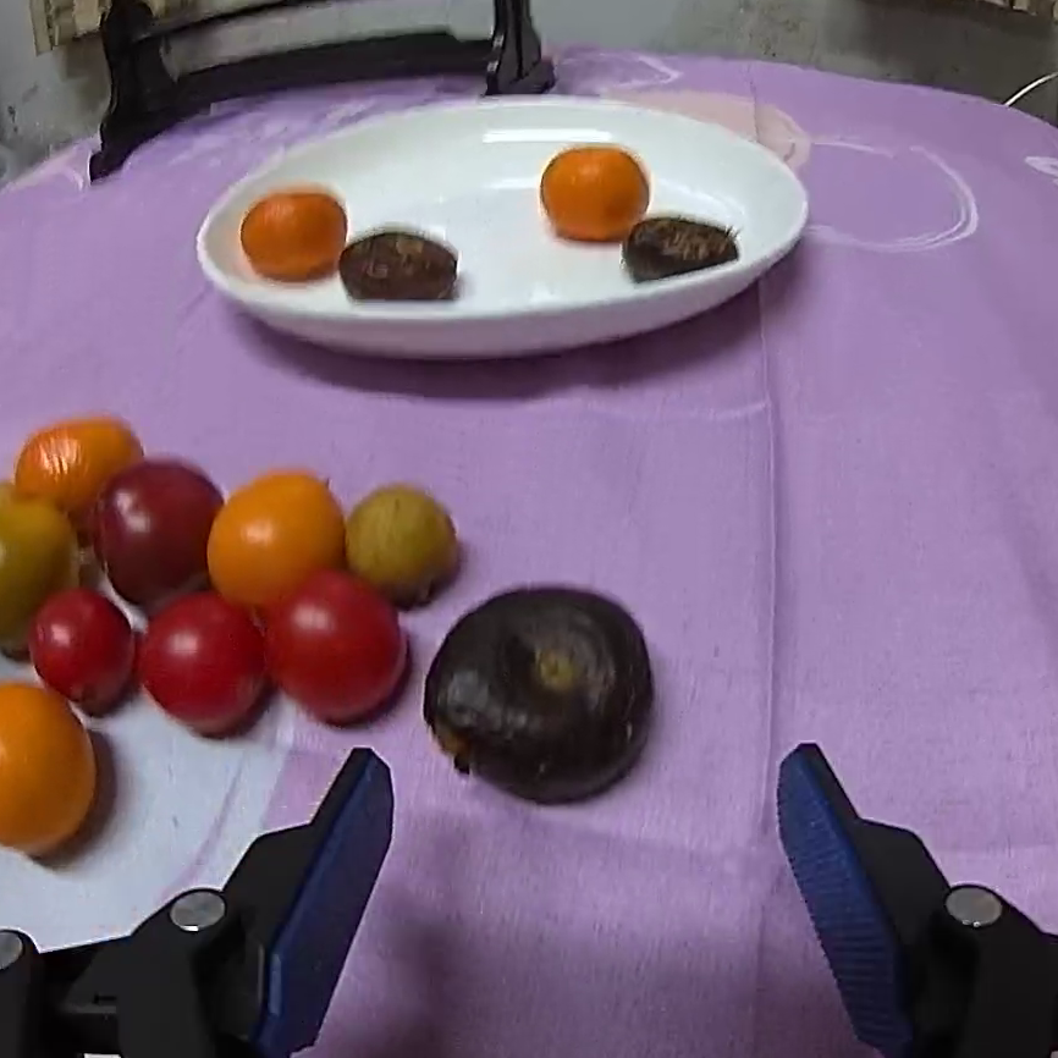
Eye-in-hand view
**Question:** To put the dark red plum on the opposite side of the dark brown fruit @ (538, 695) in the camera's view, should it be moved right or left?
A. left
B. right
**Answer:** B.

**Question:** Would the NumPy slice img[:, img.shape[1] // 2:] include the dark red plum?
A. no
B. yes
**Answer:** A.

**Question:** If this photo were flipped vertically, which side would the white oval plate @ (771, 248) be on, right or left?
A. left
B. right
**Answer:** B.

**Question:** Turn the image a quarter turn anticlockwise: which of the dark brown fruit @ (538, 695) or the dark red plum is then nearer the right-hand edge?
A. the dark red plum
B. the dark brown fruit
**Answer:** B.

